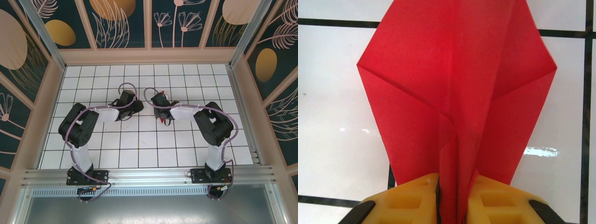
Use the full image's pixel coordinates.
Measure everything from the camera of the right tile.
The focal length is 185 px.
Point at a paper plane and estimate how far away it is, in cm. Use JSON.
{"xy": [456, 93], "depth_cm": 9.4}
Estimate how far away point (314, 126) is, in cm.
10.3
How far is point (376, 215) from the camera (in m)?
0.057
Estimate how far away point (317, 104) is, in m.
0.104
